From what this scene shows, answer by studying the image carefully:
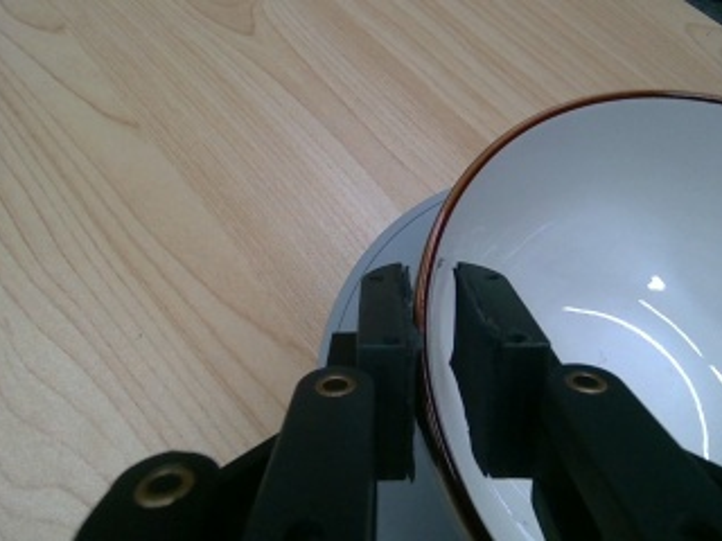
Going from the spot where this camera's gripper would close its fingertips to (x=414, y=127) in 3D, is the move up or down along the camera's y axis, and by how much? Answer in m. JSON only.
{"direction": "up", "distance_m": 0.062}

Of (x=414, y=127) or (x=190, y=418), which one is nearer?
(x=190, y=418)

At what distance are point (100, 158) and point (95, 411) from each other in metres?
0.09

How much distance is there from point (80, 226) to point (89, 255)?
0.01 meters

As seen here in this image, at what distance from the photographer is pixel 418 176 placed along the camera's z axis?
0.591ft

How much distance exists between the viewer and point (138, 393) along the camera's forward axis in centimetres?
14.4

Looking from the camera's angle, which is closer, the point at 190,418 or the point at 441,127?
the point at 190,418

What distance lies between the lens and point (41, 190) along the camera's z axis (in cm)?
17.4

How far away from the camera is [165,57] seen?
204 mm

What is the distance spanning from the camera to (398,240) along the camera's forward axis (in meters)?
0.16

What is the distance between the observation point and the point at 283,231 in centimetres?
16.9

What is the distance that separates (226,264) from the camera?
0.16m

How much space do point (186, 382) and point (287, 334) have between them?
3.2 centimetres

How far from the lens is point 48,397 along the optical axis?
143 mm

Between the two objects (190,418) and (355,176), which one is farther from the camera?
(355,176)

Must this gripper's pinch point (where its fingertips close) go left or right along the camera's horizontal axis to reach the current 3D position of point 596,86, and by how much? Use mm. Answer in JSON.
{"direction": "right", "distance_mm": 86}

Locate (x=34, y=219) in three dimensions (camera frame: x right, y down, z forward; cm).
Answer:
(-10.8, -1.7, 16.9)

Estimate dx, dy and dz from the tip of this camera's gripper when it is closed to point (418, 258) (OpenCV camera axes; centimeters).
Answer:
(0.3, -1.0, 4.7)

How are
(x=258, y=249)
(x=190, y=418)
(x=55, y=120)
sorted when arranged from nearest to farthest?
(x=190, y=418) → (x=258, y=249) → (x=55, y=120)

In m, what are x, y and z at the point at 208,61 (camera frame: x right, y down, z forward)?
(-0.062, -0.085, 0.203)

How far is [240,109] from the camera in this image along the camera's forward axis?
19.3 cm

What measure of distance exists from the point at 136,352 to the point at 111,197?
0.192 ft

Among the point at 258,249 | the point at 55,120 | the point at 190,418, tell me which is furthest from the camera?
the point at 55,120

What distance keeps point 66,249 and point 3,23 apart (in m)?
0.12

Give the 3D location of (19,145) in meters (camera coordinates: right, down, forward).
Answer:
(-0.122, -0.045, 0.182)

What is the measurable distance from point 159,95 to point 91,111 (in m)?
0.03

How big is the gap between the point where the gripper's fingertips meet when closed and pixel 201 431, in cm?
7.6
